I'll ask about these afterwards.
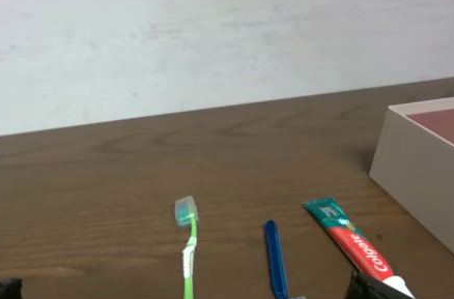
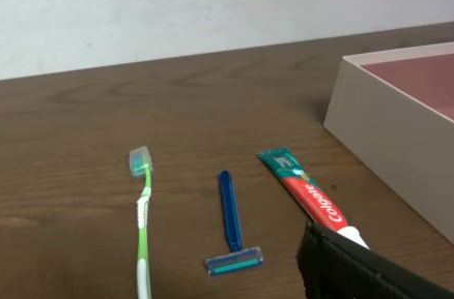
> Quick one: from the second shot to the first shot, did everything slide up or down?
down
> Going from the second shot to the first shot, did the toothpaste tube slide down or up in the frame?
down
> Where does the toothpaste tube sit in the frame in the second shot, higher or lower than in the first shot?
higher
